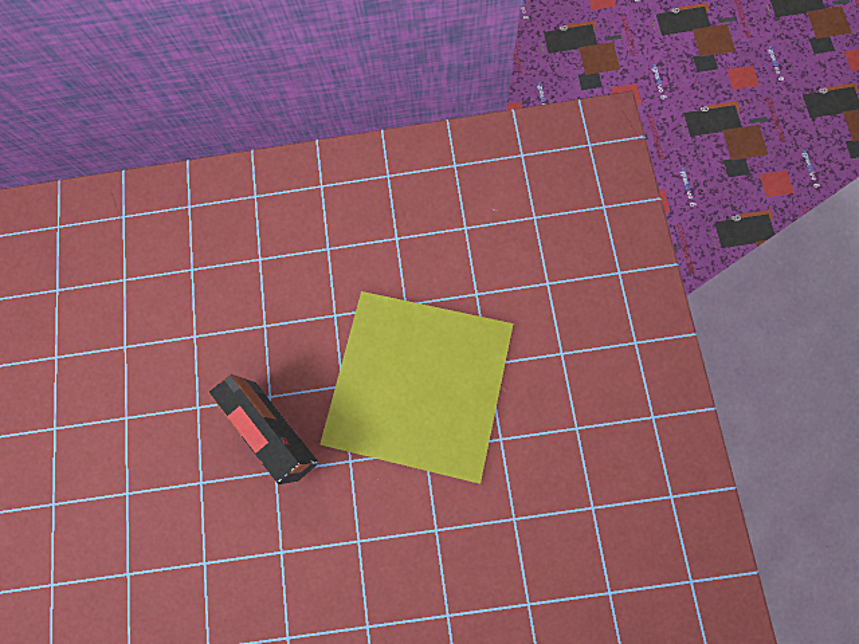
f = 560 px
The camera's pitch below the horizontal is 76°.
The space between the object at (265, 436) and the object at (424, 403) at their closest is 7 mm.
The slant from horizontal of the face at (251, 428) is 0°.
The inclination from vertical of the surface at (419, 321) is 90°.
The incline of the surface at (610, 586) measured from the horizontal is 0°.
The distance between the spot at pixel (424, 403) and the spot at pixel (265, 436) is 95 mm.
